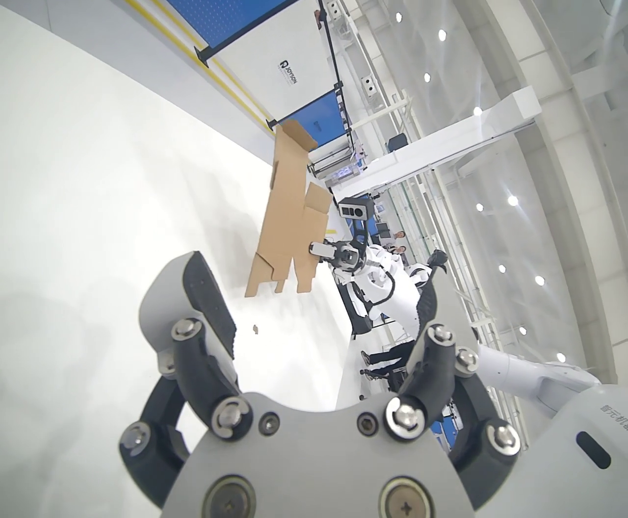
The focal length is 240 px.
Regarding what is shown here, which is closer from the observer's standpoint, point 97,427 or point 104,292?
point 97,427

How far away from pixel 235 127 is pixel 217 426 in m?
2.659

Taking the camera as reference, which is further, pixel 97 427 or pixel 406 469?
pixel 97 427

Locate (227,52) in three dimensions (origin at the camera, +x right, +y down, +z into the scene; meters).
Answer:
(-0.857, -1.893, 2.037)

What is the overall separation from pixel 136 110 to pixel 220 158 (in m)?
0.156

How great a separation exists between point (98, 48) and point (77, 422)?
1.733 meters

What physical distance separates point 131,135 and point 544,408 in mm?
886

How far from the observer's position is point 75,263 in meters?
0.150

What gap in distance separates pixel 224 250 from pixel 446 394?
0.313 m

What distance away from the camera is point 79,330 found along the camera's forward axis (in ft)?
0.455

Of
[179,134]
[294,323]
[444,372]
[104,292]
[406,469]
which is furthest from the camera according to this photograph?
[294,323]

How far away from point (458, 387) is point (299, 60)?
3134mm

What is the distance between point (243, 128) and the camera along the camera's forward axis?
239.2cm

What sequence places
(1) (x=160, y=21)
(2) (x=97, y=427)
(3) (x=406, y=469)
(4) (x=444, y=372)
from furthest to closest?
(1) (x=160, y=21) > (2) (x=97, y=427) > (4) (x=444, y=372) > (3) (x=406, y=469)

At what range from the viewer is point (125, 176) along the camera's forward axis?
8.44 inches

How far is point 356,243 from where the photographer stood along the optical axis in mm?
494

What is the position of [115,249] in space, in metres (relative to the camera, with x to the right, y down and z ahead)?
(-0.166, -0.007, 0.181)

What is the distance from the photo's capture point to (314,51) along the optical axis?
2.316 metres

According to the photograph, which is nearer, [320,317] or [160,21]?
[320,317]

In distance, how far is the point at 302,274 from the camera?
38.1 centimetres

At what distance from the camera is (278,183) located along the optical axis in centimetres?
29.6

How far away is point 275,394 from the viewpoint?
1.005 ft

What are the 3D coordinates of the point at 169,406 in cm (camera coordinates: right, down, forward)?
(-5.0, 4.9, 7.4)
